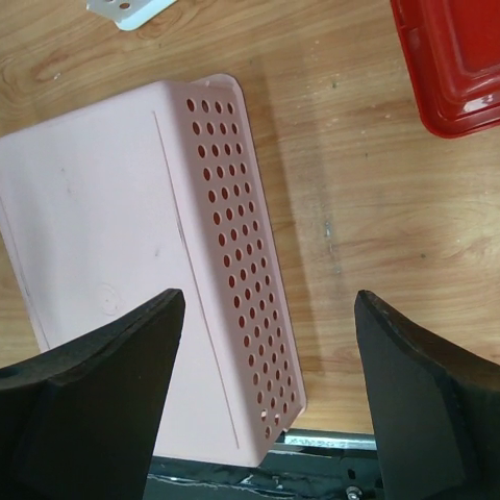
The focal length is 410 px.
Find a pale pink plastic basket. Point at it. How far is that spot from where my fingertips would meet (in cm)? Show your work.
Where the fingertips would meet: pixel (267, 300), depth ≈ 14.9 cm
Pale pink plastic basket: pixel (127, 198), depth ≈ 26.6 cm
Ahead = object depth - fingertip depth = 26.6 - 14.9 = 11.7 cm
Right of the fingertips ≈ -9.8 cm
Down from the fingertips ≈ -5.2 cm
Straight-line distance = √(ahead² + right² + down²) = √(11.7² + (-9.8)² + (-5.2)²) = 16.1 cm
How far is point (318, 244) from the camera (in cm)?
31.5
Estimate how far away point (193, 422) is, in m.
0.292
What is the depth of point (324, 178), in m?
0.300
